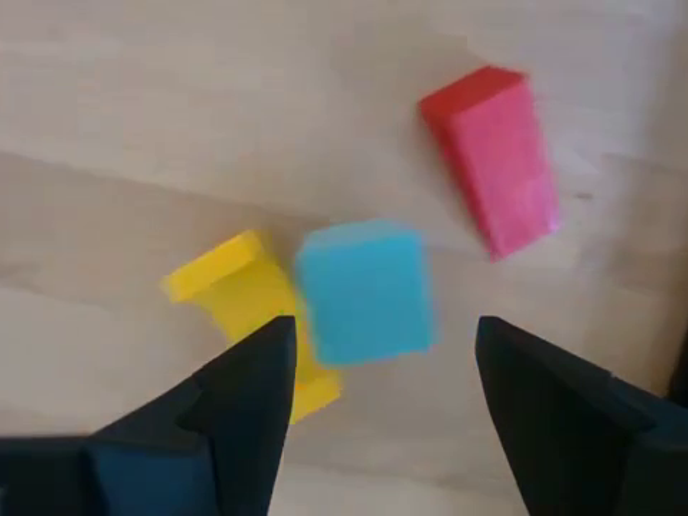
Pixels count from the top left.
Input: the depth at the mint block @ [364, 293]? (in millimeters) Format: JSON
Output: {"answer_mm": 127}
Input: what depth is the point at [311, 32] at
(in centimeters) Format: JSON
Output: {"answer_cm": 15.4}
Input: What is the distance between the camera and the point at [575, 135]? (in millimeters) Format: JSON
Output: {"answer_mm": 165}
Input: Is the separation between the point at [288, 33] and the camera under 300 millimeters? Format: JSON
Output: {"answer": true}
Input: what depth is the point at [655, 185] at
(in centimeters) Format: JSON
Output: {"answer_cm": 16.9}
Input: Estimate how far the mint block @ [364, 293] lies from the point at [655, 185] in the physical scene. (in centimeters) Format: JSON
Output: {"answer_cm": 12.3}
